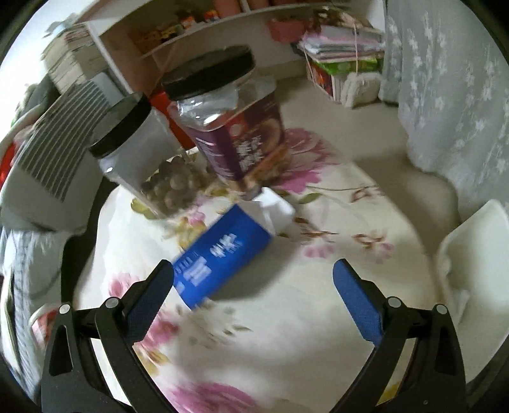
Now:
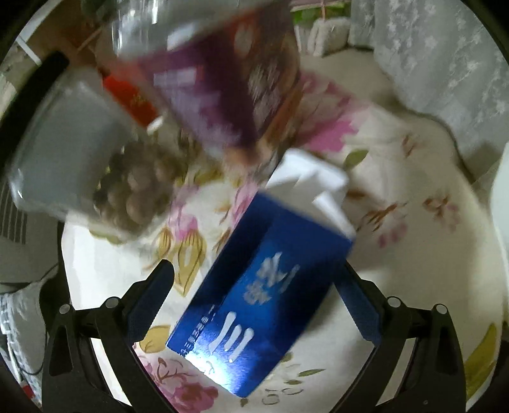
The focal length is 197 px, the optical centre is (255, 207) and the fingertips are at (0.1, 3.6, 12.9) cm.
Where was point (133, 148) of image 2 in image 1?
[177, 162]
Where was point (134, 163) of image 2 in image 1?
[175, 172]
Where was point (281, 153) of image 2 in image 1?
[261, 187]
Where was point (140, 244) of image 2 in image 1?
[167, 222]
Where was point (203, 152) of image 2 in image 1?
[218, 178]
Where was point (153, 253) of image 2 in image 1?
[173, 229]
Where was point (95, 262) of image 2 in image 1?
[127, 227]
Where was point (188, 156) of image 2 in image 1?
[211, 177]
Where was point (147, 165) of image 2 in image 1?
[184, 176]
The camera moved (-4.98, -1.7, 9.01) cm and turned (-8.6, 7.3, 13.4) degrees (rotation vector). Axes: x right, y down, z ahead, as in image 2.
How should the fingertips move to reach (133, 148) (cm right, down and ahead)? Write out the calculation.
Match in image 1: (177, 162)
Lens distortion: too large to triangulate
Estimated depth ≈ 14.5 cm
Right of the camera ≈ -10.9 cm
Down from the camera ≈ -5.3 cm
Offset = (right, down, depth) − fingertips = (-10.9, -5.3, 14.5) − (0.1, 3.6, 12.9) = (-11.0, -8.9, 1.6) cm
Between the fingers? no
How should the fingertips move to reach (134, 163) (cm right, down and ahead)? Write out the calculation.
Match in image 1: (175, 172)
Lens distortion: too large to triangulate
Estimated depth ≈ 14.6 cm
Right of the camera ≈ -10.6 cm
Down from the camera ≈ -3.9 cm
Offset = (right, down, depth) − fingertips = (-10.6, -3.9, 14.6) − (0.1, 3.6, 12.9) = (-10.7, -7.5, 1.7) cm
Between the fingers? no
